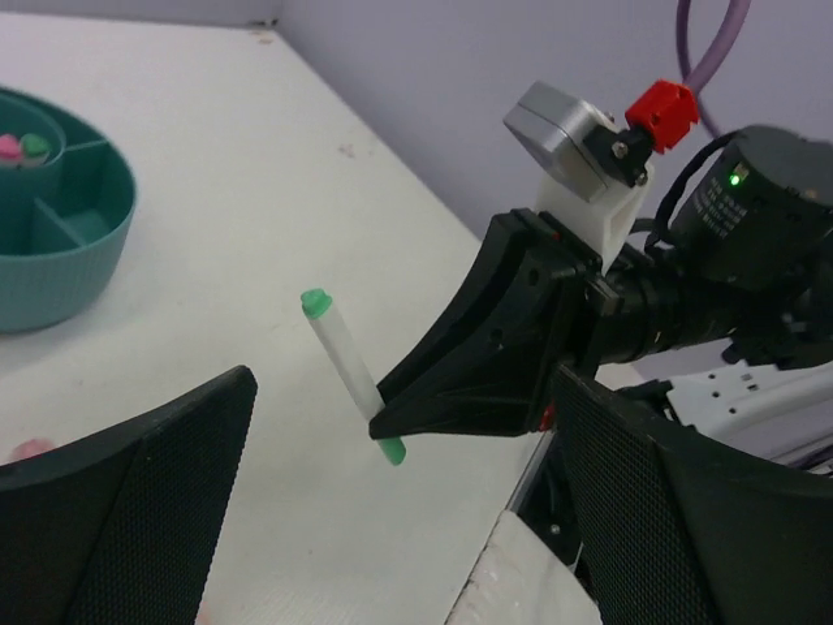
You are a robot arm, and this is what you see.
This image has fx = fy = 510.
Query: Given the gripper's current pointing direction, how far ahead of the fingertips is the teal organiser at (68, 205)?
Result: 0.223 metres
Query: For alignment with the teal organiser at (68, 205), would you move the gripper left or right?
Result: left
